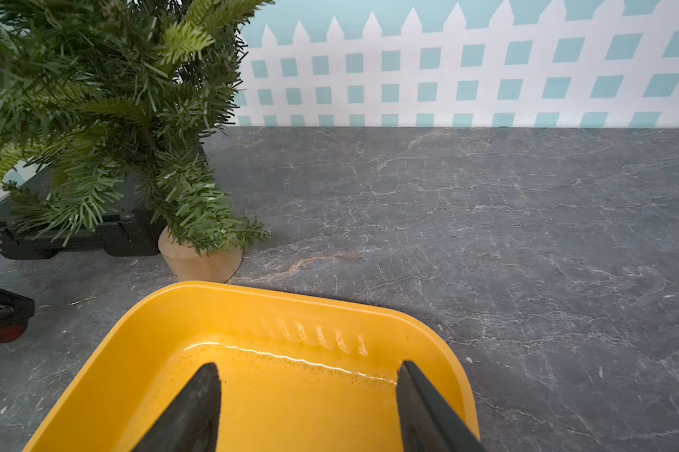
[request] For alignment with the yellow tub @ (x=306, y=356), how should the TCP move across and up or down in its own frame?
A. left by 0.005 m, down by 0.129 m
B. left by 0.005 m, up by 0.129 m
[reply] A
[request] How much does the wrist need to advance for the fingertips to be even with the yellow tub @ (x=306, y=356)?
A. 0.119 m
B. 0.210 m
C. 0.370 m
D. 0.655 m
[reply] A
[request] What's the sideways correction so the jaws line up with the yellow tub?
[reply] Left by 0.005 m.
